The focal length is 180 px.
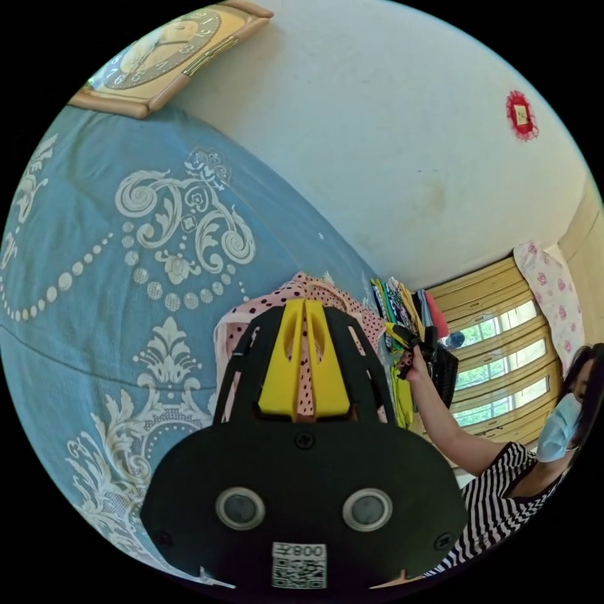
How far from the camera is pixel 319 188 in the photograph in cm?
50.5

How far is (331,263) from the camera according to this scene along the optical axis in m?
0.52

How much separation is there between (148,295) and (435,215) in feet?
3.24

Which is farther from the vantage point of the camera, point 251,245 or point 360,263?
point 360,263

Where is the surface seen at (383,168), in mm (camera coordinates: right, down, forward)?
(256, -447, 431)

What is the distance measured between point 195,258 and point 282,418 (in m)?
0.21

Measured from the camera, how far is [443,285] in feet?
4.30

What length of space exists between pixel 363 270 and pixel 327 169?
49.9 centimetres

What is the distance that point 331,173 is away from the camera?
1.492ft

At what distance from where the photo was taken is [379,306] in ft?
2.80

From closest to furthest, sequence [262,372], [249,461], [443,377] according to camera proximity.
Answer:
[249,461], [262,372], [443,377]

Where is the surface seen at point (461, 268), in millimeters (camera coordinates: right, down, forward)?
(1326, -327, 1115)

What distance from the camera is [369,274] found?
3.002ft

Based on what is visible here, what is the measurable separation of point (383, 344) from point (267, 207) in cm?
71.0

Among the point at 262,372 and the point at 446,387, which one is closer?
the point at 262,372

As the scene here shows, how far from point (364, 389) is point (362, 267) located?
2.705 ft

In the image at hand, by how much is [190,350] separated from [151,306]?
64mm

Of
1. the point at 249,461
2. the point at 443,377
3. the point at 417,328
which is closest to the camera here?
the point at 249,461

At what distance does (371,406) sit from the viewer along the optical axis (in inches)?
2.38

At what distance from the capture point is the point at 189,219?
19.7 cm

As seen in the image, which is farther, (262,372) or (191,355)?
(191,355)

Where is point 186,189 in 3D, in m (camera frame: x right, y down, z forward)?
(-0.178, -0.179, 0.198)

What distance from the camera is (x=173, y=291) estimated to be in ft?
0.54
